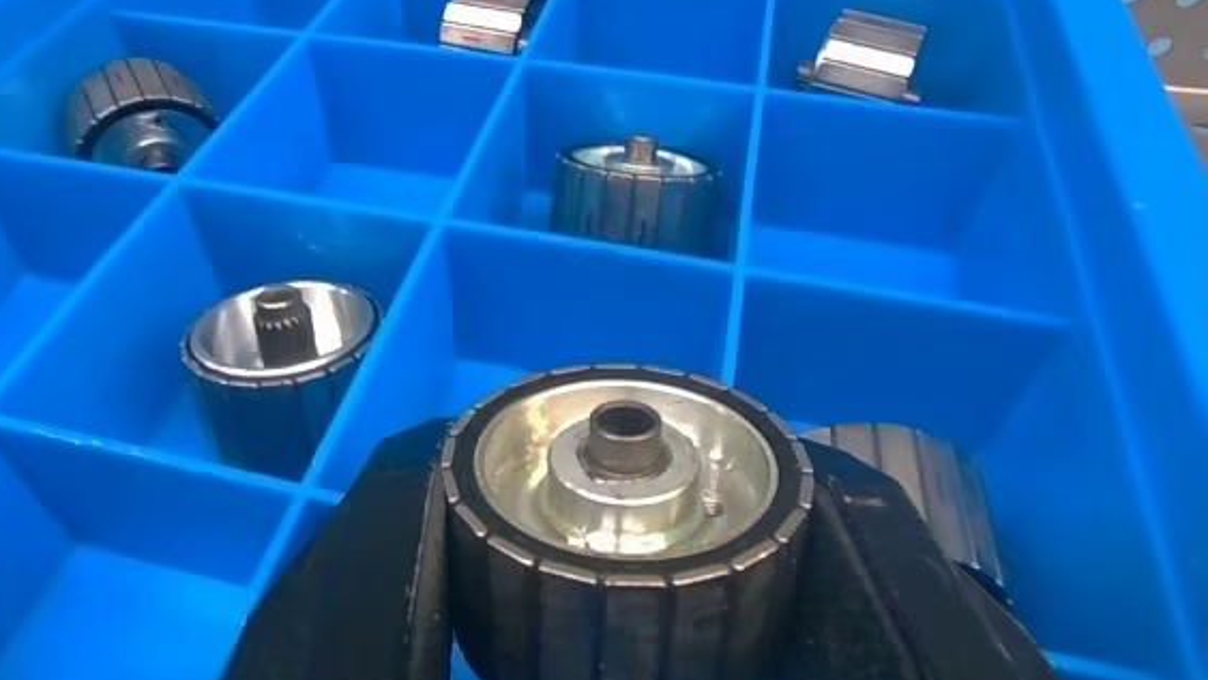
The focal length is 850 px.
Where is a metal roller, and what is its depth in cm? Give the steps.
Position in the image: (638, 194)
Edges: (555, 177), (712, 202)
Apparent span = sqrt((712 - 555)^2 + (202 - 177)^2) = 159 px
Real span: about 3.1 cm
Distance from the camera = focal length * real span / apparent span = 850 * 3.1 / 159 = 16.6 cm
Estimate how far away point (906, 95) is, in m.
0.191
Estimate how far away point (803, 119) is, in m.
0.175
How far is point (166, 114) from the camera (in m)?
0.178
